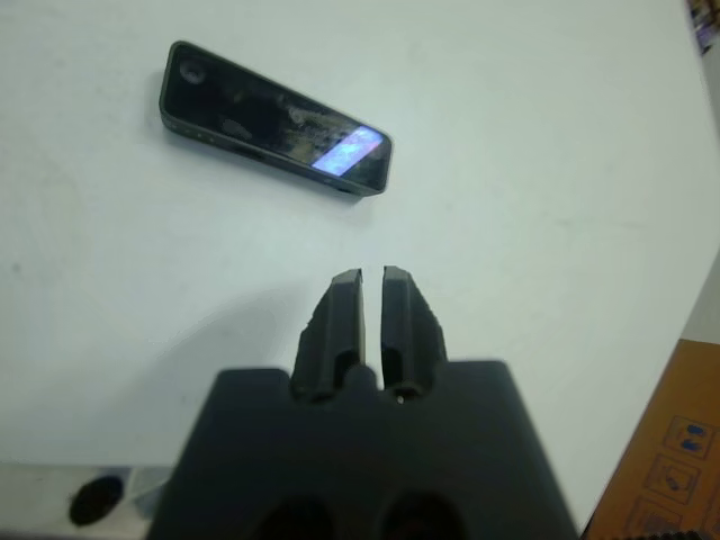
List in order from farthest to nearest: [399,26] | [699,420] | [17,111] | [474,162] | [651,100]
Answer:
[699,420] → [651,100] → [474,162] → [399,26] → [17,111]

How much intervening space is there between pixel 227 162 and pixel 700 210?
60.8 cm

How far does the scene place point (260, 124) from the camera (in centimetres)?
12.3

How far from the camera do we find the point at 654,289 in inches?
15.03

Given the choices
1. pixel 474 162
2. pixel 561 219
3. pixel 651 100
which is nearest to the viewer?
pixel 474 162

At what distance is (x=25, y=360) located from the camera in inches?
4.05

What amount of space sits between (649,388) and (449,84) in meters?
0.422

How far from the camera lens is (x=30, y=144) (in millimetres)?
102

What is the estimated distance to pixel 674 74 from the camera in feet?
1.232

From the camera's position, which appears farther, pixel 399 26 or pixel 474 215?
pixel 474 215

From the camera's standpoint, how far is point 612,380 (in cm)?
33.3

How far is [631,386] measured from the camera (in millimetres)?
362

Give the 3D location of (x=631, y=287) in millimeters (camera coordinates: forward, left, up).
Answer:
(345, -271, 1)

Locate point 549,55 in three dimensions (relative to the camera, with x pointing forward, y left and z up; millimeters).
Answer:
(245, -132, 173)

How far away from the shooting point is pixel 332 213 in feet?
0.520

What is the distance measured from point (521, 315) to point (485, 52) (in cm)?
17.6

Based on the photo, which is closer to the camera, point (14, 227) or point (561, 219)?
point (14, 227)

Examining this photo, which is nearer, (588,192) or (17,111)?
(17,111)

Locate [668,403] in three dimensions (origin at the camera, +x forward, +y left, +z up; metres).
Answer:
(1.394, -1.264, -0.488)

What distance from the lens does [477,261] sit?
0.707 ft

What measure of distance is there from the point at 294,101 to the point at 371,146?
0.037 m

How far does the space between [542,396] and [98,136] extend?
0.308m

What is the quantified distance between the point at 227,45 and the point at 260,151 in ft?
0.159
